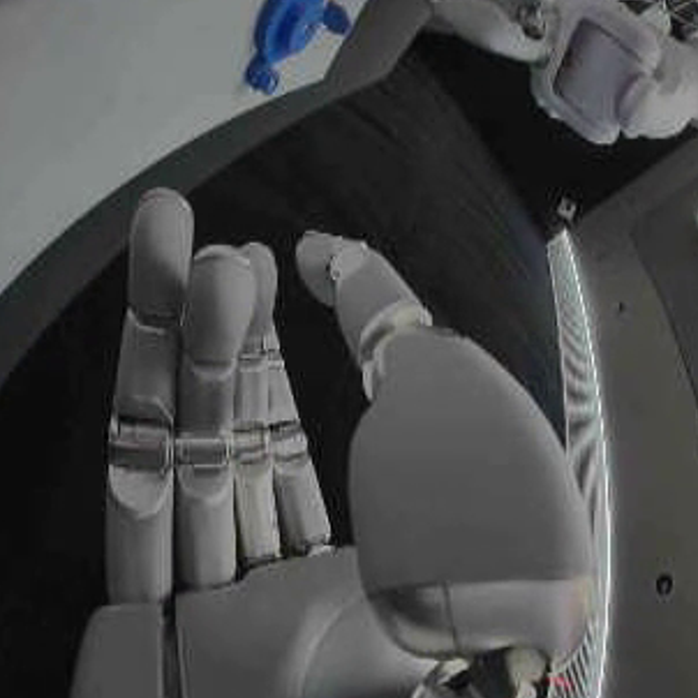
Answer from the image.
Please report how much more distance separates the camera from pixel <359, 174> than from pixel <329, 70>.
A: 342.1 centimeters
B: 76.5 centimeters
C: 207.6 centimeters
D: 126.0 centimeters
B
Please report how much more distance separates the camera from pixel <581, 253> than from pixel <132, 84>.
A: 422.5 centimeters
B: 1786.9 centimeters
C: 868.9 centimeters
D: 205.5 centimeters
D
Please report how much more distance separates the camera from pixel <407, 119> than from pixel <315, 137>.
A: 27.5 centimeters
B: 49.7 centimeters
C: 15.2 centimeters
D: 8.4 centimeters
B
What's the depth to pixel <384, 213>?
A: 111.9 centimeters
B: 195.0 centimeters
A
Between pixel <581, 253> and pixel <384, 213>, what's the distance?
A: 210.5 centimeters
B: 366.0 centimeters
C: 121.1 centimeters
A
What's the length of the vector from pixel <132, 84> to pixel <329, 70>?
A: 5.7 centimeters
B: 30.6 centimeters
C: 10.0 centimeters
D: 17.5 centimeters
B
